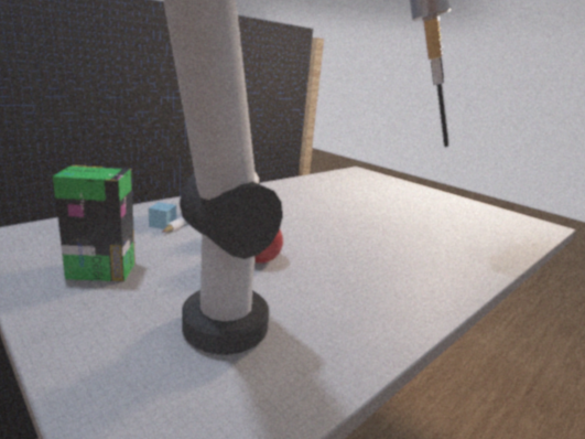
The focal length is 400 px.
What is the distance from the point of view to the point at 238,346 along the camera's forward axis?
0.490 m

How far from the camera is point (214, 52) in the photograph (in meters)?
0.365

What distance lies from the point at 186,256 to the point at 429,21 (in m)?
0.559

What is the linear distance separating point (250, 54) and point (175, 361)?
3.874 ft

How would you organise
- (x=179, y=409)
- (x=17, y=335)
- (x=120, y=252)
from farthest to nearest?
1. (x=120, y=252)
2. (x=17, y=335)
3. (x=179, y=409)

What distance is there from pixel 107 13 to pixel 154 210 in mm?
613

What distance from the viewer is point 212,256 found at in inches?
18.53

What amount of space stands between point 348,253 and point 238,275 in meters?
0.366

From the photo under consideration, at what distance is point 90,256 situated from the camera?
600 mm

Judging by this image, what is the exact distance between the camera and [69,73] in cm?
101.4

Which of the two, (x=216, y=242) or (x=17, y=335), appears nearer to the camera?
(x=216, y=242)

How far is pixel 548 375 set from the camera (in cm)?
185.3

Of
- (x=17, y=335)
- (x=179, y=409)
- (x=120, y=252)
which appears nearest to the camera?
(x=179, y=409)

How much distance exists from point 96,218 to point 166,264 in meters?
0.152

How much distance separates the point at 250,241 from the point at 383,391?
0.233 metres

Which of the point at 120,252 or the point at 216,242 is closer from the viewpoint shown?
the point at 216,242

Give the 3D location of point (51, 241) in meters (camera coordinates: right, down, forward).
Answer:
(-0.449, 0.040, 0.724)

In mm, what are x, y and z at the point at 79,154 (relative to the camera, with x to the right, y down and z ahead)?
(-602, -182, 1098)

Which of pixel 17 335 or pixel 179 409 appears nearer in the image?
pixel 179 409

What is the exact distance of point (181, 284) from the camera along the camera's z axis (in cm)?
63.3

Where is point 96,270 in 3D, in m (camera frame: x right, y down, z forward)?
(-0.305, 0.080, 0.610)

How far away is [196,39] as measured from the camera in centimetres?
35.7

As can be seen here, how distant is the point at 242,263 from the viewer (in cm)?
47.8
